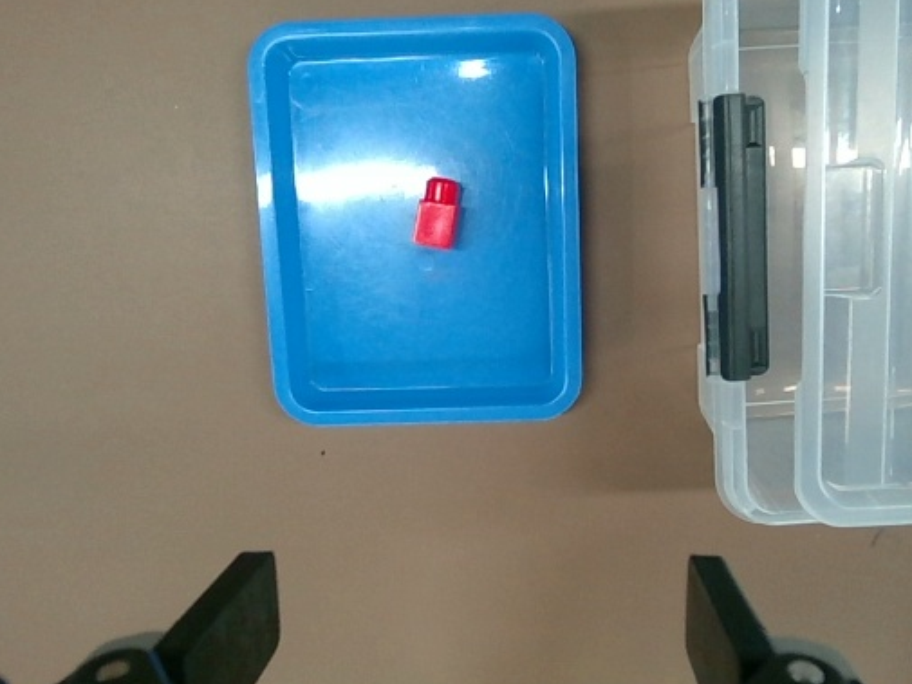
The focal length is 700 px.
In an unaltered print of this photo, which half, left or right, should you tell a friend to check for the black latch? right
If you stood opposite the camera facing the lens, which side is the black latch on, left or right? left
